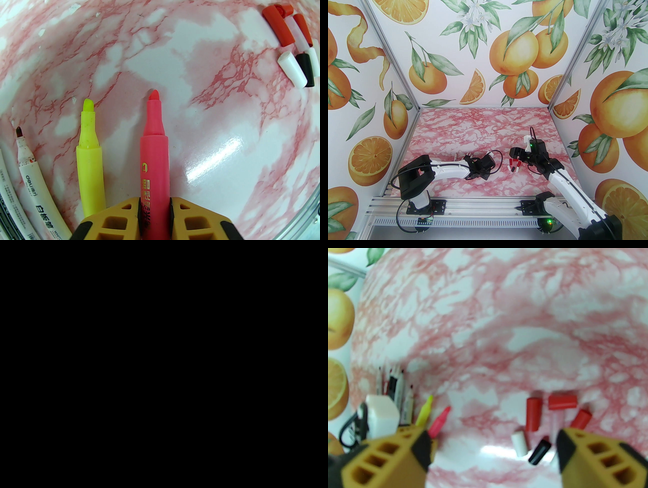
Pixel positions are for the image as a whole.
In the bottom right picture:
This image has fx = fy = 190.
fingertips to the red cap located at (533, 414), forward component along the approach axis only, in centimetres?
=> 7.9 cm
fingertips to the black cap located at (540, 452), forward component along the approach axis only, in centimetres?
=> 4.9 cm
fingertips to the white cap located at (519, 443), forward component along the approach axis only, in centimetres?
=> 6.4 cm
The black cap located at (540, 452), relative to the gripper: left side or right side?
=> Right
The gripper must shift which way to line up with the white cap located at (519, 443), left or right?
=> Right
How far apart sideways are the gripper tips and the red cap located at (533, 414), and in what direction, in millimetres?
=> 41 mm right
